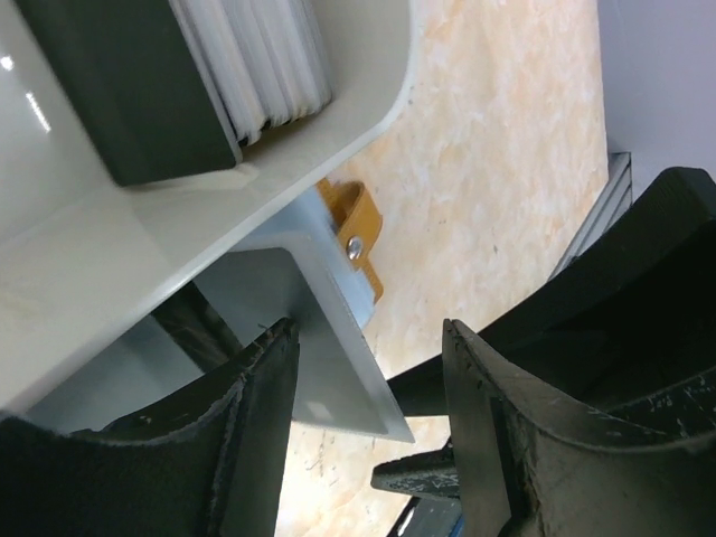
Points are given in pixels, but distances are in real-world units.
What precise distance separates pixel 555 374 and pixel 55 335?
5.38 inches

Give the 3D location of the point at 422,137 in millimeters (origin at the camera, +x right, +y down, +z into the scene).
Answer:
(36, -74, 272)

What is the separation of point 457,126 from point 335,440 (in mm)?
197

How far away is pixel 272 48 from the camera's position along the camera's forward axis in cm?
12.1

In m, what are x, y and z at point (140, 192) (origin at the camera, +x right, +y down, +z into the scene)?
(-0.063, -0.022, 0.140)

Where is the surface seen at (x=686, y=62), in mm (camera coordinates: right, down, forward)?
(348, -219, 499)

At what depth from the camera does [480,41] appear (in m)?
0.308

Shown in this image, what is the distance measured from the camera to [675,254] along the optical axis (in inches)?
4.70

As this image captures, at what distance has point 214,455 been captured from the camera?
0.230 feet

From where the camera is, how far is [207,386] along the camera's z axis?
3.63 inches

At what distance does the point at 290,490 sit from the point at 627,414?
0.535 ft

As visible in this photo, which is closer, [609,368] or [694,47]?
[609,368]

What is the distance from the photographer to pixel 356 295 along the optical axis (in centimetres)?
22.9

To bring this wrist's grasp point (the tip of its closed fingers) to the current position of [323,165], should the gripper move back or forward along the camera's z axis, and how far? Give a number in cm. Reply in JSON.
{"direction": "back", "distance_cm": 4.1}

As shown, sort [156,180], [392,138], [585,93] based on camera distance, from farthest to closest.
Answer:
[585,93], [392,138], [156,180]

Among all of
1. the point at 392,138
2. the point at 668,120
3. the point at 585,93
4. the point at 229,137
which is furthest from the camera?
the point at 668,120

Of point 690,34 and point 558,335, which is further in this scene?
point 690,34

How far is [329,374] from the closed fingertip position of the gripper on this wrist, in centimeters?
2.0

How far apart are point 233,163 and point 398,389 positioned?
0.093m

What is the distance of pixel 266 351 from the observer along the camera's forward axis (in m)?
0.114

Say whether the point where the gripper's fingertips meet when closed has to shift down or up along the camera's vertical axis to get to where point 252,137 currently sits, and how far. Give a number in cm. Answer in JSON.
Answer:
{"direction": "up", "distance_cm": 5.2}

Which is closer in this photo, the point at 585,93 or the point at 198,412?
the point at 198,412

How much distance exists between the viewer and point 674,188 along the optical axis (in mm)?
120

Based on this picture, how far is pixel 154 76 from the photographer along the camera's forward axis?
114 mm

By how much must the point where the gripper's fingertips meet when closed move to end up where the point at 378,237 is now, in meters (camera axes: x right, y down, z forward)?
(0.007, -0.035, 0.104)

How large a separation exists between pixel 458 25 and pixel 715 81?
0.382 metres
